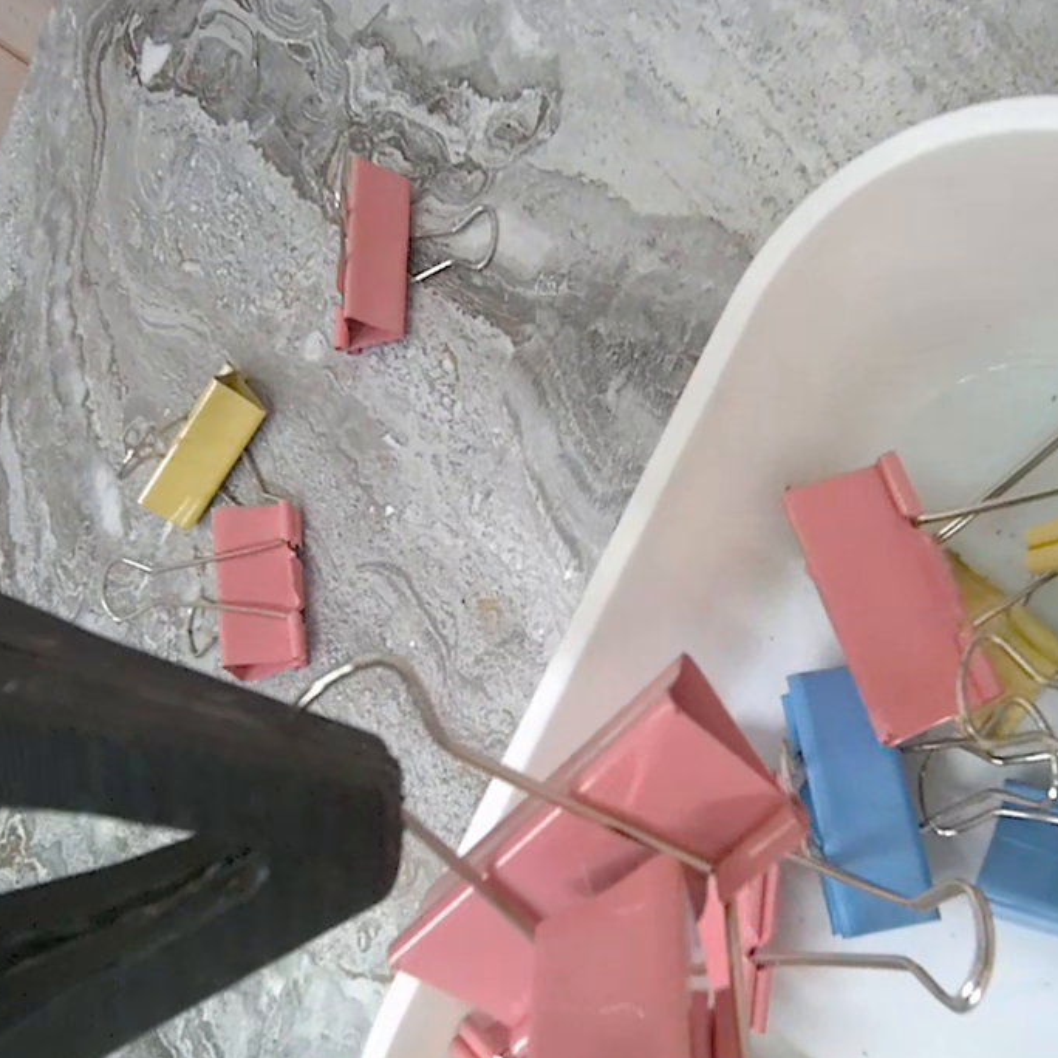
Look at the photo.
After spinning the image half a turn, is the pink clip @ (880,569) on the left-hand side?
yes

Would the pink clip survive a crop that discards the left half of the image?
yes

